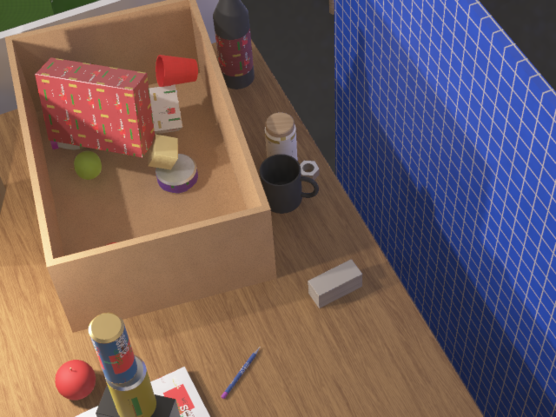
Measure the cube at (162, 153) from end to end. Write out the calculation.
True size ≈ 6.6 cm
Edges: (160, 168), (166, 136)
Apparent size = sqrt((166 - 160)^2 + (168 - 136)^2) = 33 px
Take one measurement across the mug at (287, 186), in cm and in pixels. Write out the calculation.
True size ≈ 11.4 cm
Edges: (267, 157), (299, 204)
Apparent size = sqrt((299 - 267)^2 + (204 - 157)^2) = 57 px
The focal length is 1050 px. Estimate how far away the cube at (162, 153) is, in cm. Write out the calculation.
Depth = focal length * true size / apparent size = 1050 * 6.6 / 33 = 210.0 cm
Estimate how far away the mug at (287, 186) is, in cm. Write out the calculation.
Depth = focal length * true size / apparent size = 1050 * 11.4 / 57 = 210.0 cm
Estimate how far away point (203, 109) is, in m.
2.309
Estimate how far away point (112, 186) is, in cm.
218.8
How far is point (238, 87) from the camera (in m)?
2.340
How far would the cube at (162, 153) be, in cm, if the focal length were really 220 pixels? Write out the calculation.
Depth = focal length * true size / apparent size = 220 * 6.6 / 33 = 44.0 cm
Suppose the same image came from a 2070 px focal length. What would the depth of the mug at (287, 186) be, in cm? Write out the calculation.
Depth = focal length * true size / apparent size = 2070 * 11.4 / 57 = 414.0 cm
